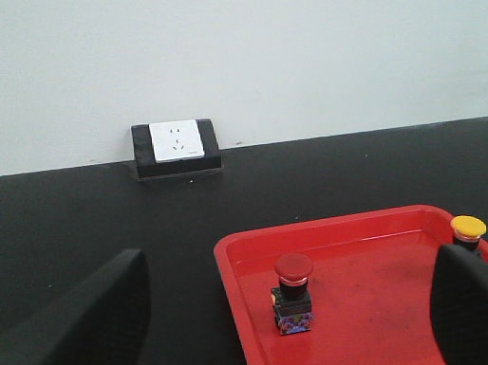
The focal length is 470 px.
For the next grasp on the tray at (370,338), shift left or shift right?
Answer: right
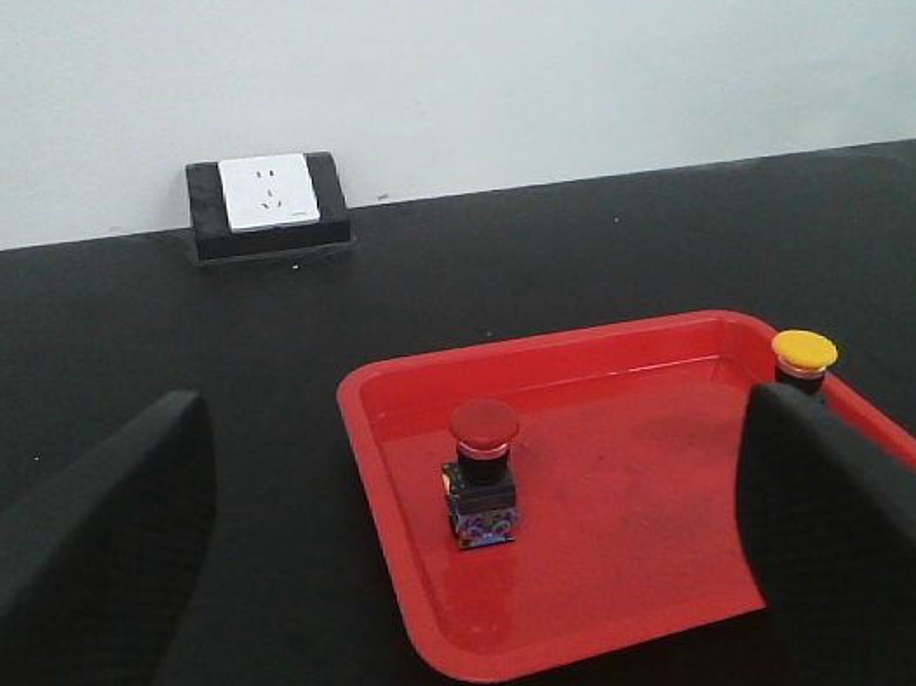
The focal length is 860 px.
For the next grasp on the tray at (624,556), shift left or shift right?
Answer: right
